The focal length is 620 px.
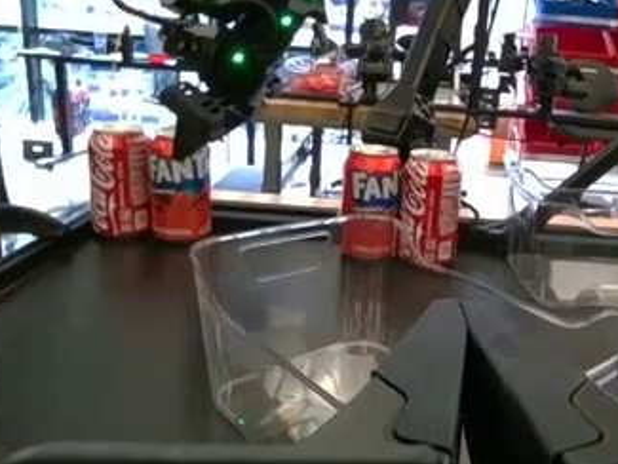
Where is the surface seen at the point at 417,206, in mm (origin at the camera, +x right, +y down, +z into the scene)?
(120, -28, 669)

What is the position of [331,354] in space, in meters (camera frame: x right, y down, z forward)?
(0.020, 0.098, 0.499)

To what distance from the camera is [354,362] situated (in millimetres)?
488

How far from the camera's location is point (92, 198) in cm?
75.6

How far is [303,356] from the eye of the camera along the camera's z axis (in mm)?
497

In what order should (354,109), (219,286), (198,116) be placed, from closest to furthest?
(219,286) < (198,116) < (354,109)

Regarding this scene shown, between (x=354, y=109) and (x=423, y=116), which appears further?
(x=354, y=109)

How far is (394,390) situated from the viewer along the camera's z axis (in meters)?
0.071

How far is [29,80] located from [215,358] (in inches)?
183.96

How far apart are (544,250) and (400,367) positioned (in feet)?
2.050

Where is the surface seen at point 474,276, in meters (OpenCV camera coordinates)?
(0.185, 0.050, 0.671)

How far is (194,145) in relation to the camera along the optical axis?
2.203 feet

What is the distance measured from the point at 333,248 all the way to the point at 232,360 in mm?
160

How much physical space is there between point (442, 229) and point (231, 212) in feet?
1.002

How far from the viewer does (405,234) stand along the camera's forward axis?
691 millimetres

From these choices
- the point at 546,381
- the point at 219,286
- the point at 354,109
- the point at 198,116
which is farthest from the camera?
the point at 354,109

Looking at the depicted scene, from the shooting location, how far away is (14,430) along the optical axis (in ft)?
1.360

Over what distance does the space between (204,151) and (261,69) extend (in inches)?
5.68

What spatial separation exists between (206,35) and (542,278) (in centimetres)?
42.8

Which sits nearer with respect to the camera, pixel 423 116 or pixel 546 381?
pixel 546 381

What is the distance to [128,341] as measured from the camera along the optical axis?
1.723 ft

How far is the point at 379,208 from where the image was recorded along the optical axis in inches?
27.40

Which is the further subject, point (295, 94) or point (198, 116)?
point (295, 94)
